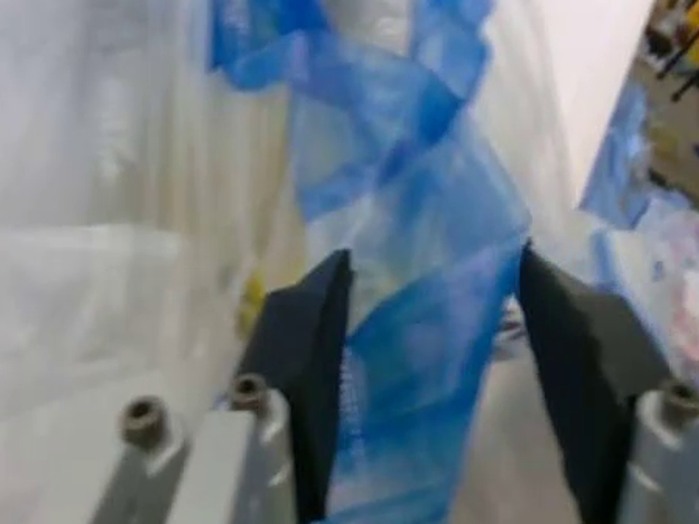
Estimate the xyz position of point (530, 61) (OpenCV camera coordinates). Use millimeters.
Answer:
(157, -130, 431)

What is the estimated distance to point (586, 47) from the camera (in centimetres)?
48.5

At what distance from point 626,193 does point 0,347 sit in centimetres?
104.8

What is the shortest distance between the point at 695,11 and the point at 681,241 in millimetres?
2152

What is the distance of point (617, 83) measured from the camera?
22.51 inches

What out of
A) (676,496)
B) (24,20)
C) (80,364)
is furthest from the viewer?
(80,364)

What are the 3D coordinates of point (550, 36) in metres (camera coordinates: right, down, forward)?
(0.178, -0.149, 0.438)

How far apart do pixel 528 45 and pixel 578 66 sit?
0.346 ft

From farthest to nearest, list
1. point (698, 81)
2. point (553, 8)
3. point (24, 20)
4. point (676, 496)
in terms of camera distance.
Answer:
point (698, 81) > point (553, 8) > point (24, 20) > point (676, 496)

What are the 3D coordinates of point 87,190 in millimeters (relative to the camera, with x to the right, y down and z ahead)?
(-101, -21, 207)

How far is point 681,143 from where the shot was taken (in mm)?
1789

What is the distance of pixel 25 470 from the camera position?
0.231m

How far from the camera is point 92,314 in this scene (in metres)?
0.223

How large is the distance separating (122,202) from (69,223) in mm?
20

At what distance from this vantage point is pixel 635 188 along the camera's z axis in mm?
1007

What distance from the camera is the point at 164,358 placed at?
0.240 m

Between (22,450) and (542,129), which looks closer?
(22,450)

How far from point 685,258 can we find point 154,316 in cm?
93.9

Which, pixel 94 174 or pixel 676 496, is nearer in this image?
pixel 676 496

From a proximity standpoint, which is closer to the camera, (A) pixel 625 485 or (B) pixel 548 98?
(A) pixel 625 485

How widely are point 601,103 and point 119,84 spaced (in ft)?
1.755

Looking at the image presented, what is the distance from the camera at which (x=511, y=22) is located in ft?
1.287

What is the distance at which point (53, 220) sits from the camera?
0.673 ft
